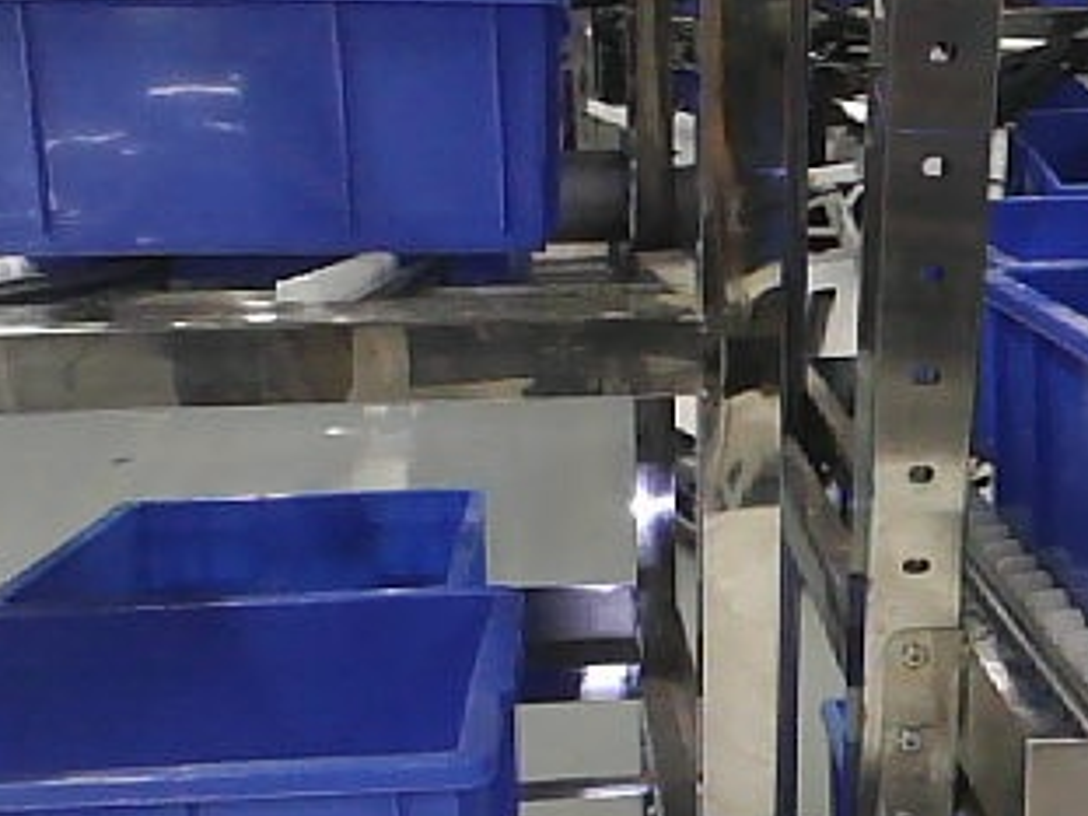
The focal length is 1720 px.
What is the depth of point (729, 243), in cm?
75.3
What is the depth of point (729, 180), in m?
0.741
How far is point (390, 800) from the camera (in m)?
0.841
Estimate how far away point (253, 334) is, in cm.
74.9
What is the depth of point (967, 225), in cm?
77.8
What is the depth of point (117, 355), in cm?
74.4
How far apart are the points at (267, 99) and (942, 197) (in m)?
0.545
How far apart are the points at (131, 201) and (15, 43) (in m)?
0.115
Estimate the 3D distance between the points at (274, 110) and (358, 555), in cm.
54.5
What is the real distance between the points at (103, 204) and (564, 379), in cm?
52.6
